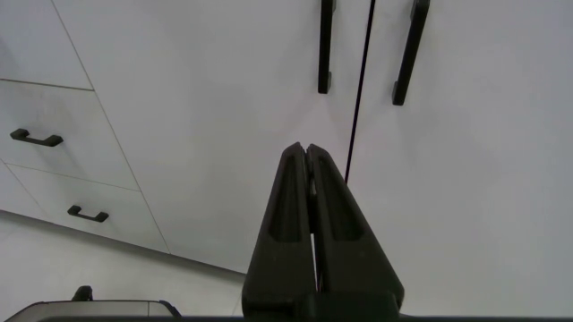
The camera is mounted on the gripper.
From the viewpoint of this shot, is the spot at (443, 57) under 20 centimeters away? No
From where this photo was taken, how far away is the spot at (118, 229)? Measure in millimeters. 705 millimeters
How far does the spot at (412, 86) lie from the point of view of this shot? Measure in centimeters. 28.4 centimeters
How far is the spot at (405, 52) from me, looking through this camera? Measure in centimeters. 24.6 centimeters
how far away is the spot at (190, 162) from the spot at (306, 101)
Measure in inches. 9.2 inches
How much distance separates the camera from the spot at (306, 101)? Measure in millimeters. 334 millimeters
